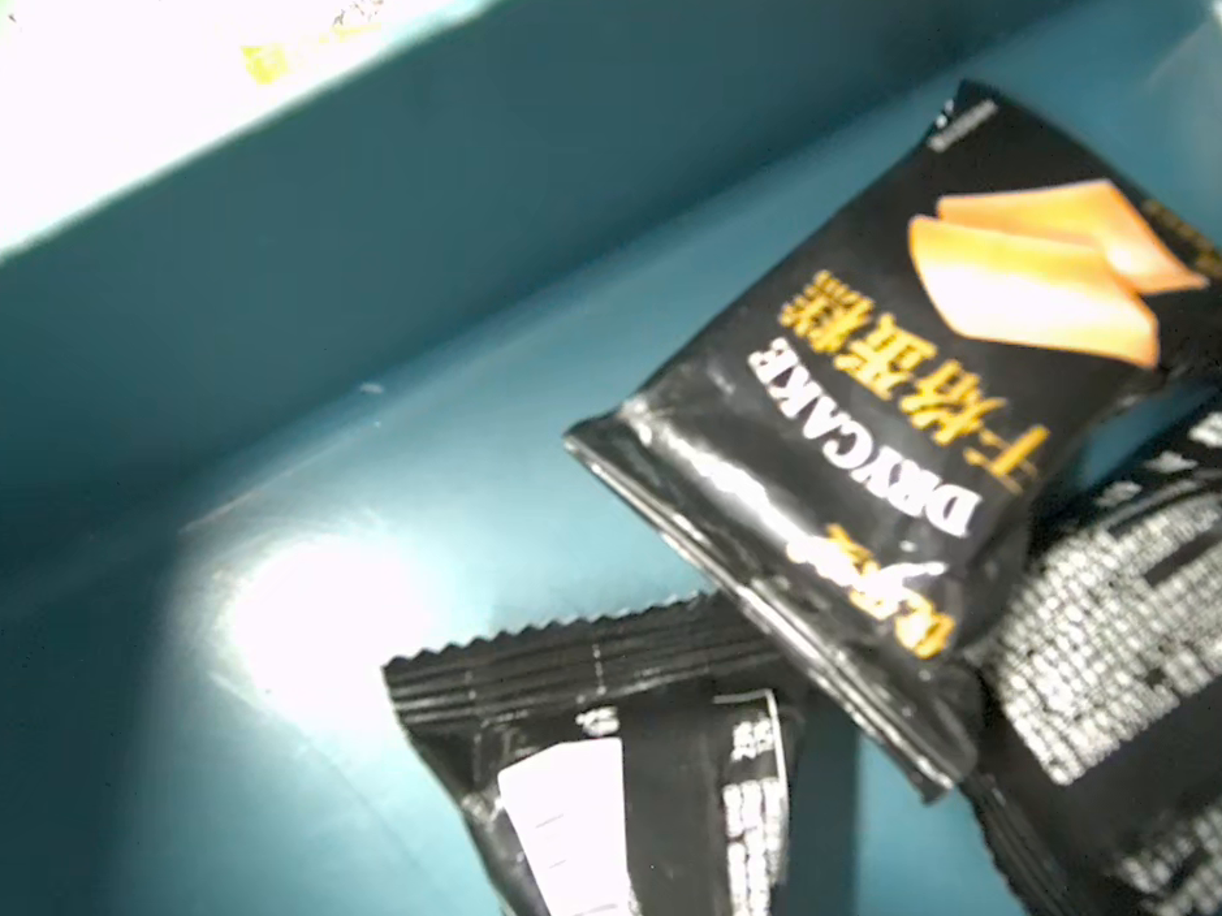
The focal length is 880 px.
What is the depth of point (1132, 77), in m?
0.11
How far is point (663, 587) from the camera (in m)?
0.11
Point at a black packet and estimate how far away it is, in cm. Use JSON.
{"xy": [842, 449], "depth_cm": 9.3}
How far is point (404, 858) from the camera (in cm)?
11.6
